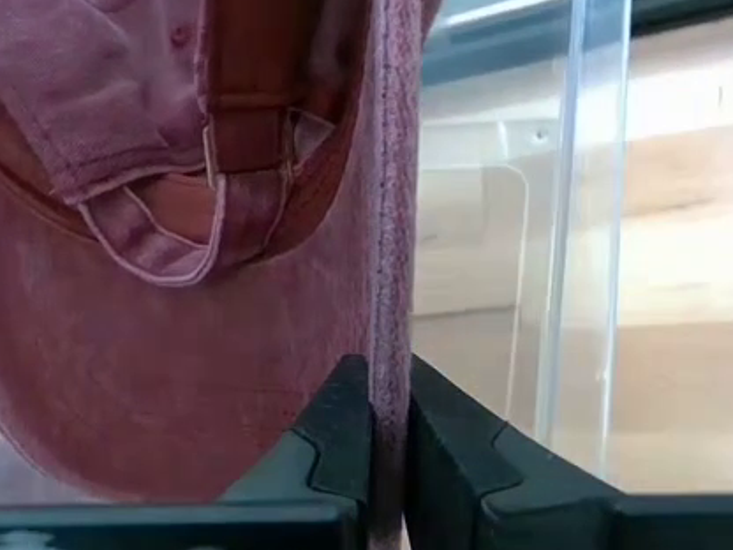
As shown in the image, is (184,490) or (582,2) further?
(582,2)

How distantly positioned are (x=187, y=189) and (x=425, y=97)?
0.173 meters

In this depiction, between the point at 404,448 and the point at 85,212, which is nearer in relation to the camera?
the point at 404,448

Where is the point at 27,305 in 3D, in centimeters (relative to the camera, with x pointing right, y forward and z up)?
(-10.8, 17.5, -1.0)

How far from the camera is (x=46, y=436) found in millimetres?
165

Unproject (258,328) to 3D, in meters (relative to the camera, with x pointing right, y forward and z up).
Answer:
(-0.032, 0.168, -0.016)

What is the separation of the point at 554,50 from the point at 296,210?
0.630 ft

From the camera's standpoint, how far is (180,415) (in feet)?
0.546

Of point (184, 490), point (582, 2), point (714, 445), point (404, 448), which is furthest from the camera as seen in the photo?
point (582, 2)

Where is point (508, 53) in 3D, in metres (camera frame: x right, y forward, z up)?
(0.073, 0.302, 0.114)

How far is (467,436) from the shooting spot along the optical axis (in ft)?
0.237

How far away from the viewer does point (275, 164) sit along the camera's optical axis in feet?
0.546

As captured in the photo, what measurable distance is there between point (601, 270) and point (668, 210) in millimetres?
37

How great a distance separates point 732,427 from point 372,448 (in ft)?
0.671

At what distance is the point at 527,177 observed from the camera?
0.919 feet

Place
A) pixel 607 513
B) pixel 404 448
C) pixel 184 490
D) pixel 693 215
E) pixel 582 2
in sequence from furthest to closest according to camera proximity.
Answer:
pixel 582 2 > pixel 693 215 > pixel 184 490 > pixel 404 448 > pixel 607 513

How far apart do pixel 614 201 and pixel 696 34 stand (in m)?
0.087

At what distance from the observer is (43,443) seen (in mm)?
163

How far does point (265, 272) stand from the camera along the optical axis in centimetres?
16.9

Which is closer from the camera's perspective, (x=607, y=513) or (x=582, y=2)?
(x=607, y=513)

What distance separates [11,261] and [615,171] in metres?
0.246

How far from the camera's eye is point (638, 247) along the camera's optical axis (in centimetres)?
25.3

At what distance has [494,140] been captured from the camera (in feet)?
0.957
